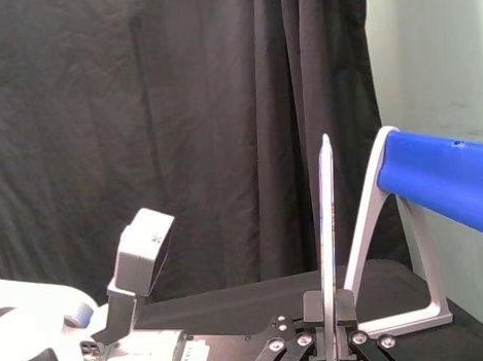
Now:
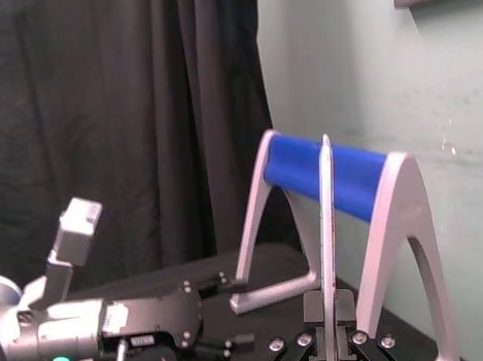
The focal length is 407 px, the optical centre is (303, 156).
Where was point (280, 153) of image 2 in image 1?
[400, 154]
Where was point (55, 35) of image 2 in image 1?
[164, 36]
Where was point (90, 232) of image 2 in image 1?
[154, 254]
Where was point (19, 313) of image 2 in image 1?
[82, 344]
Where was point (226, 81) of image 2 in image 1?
[331, 75]
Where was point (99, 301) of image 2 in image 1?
[177, 333]
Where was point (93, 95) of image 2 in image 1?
[198, 94]
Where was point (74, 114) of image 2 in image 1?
[180, 114]
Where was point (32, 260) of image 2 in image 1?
hidden
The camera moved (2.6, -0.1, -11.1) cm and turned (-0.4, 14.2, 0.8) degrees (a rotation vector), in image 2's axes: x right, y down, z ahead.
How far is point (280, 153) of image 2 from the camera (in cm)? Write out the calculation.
Same point in image 1: (400, 154)
Lens distortion: small
With the camera's turn undone = (400, 154) rotated by (0.4, -14.2, -0.8) degrees = (297, 151)
Shift in x = 297 − 280 = 17 px
Pixels from centre = 297 − 303 = -6 px
Depth = (focal length × move right − pixels from centre × move ahead) ÷ shift = (407 × 2.6 − (-6) × (-11.1)) ÷ 17 = (1058.2 − 66.6) ÷ 17 = 991.6 ÷ 17 = 58.3 cm
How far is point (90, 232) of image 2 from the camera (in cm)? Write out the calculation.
Same point in image 1: (154, 254)
Lens distortion: small
With the camera's turn undone = (154, 254) rotated by (0.4, -14.2, -0.8) degrees = (27, 267)
Shift in x = 27 − 90 = -63 px
Pixels from centre = 27 − 303 = -276 px
Depth = (focal length × move right − pixels from centre × move ahead) ÷ shift = (407 × 2.6 − (-276) × (-11.1)) ÷ (-63) = (1058.2 − 3063.6) ÷ (-63) = -2005.4 ÷ (-63) = 31.8 cm
